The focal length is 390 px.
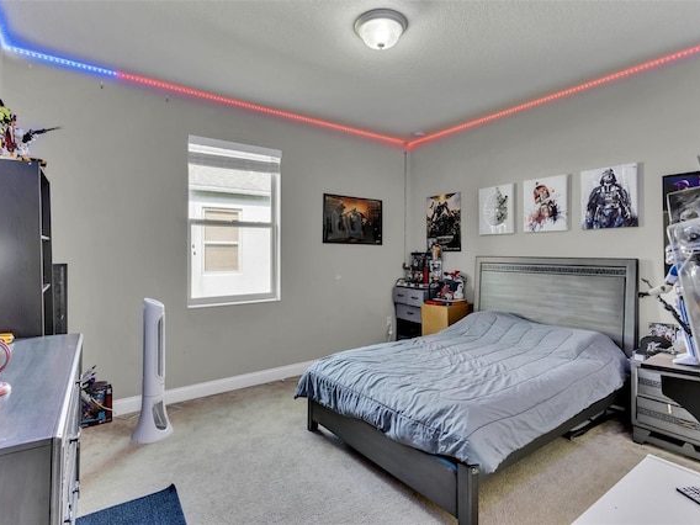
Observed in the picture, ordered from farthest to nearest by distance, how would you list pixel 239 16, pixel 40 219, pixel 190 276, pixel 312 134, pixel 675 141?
pixel 312 134
pixel 190 276
pixel 675 141
pixel 239 16
pixel 40 219

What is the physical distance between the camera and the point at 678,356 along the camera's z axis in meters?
1.06

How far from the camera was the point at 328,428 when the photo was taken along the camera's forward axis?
2574 mm

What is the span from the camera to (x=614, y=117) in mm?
3052

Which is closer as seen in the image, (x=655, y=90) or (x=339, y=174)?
(x=655, y=90)

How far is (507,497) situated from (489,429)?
1.56 ft

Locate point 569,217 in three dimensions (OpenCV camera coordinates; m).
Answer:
(1.92, -0.39, 3.34)

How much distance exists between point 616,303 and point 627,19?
195 centimetres

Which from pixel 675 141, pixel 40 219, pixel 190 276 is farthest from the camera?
pixel 190 276

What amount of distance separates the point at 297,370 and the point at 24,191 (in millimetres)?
2784

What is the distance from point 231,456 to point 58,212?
214 cm

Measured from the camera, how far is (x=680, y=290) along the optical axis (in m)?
0.74

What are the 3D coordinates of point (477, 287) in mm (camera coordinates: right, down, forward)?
(1338, 264, 4032)

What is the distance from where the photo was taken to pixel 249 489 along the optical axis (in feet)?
6.87

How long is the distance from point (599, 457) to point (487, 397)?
1.01 m

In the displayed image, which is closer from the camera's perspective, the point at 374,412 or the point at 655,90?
the point at 374,412

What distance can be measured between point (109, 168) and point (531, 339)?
3573mm

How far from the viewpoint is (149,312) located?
2.75 metres

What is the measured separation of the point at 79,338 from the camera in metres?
1.84

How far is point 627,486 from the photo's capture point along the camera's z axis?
107cm

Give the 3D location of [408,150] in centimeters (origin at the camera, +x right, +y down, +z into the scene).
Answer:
(74, -140, 486)

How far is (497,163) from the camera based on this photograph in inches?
153

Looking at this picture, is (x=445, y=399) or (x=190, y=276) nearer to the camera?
(x=445, y=399)
